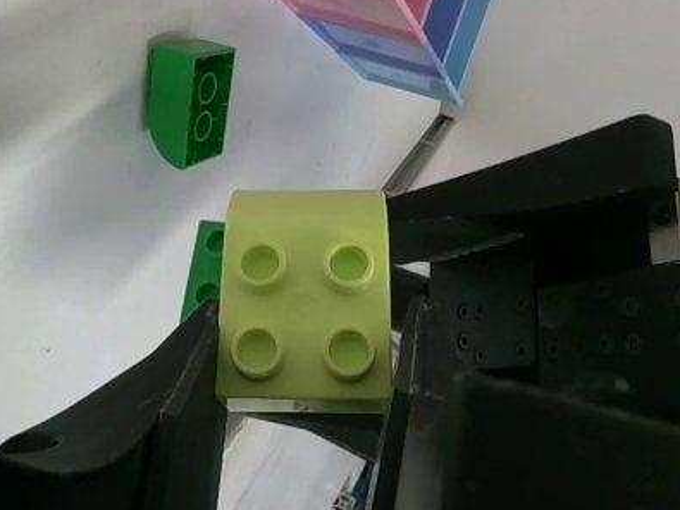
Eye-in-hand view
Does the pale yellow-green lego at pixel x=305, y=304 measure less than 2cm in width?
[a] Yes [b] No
b
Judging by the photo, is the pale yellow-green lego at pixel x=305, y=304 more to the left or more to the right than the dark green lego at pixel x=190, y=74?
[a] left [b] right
b
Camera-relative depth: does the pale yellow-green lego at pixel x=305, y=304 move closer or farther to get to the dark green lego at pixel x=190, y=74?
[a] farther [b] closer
a
